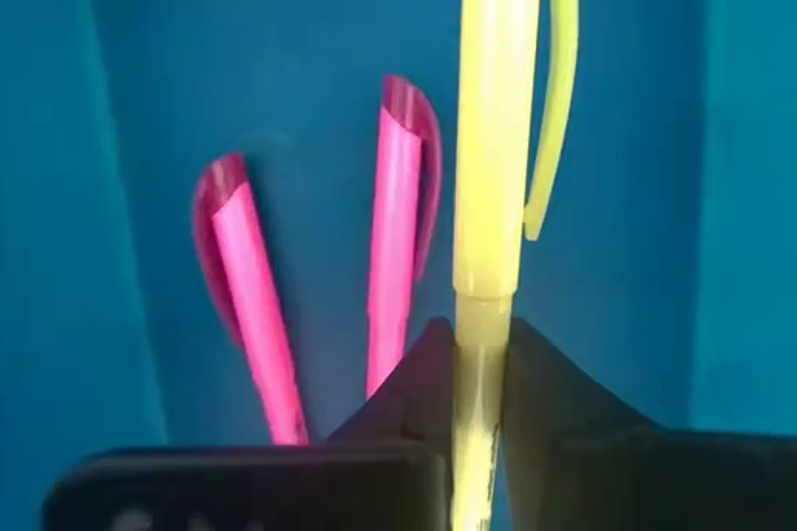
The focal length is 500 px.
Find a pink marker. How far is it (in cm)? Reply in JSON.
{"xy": [410, 122], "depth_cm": 12.7}
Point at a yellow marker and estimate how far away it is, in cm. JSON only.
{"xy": [498, 45], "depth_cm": 7.5}
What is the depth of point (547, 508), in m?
0.066
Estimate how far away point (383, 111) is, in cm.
12.7
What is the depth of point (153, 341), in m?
0.142
